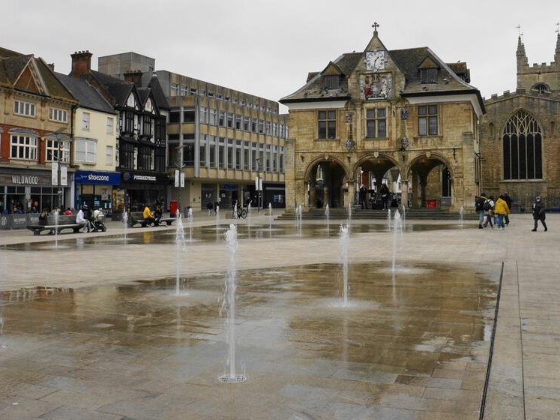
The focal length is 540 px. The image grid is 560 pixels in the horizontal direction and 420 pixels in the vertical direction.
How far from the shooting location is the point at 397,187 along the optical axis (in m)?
69.3

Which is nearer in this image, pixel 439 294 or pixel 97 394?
pixel 97 394

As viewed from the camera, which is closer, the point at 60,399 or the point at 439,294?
the point at 60,399

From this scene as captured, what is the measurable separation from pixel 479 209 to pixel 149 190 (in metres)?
38.6

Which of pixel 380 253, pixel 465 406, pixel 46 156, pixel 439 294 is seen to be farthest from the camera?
pixel 46 156

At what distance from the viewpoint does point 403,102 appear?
42.4 meters

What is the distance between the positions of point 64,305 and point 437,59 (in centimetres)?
4113

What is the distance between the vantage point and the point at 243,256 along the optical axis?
15549 millimetres

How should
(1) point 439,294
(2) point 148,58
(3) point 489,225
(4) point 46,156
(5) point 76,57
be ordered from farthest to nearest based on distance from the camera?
(2) point 148,58 > (5) point 76,57 > (4) point 46,156 > (3) point 489,225 > (1) point 439,294

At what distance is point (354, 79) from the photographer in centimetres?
4385

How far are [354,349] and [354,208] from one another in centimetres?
3800

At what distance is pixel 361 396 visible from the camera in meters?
4.40

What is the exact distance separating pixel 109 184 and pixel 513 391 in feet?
155

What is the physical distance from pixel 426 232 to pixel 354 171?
19.1 meters

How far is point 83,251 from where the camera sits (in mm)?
17590

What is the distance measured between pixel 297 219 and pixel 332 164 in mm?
9080

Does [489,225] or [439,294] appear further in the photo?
[489,225]

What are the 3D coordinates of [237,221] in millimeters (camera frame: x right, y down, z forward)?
(-3135, 853, 39668)

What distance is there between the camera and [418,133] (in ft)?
138

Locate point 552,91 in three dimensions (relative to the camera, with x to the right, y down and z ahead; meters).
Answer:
(35.45, -15.44, 69.27)

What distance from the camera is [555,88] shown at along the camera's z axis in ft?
227

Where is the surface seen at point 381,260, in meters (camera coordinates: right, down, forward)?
(2.66, 1.32, 13.99)

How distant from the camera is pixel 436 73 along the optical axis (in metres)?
42.1
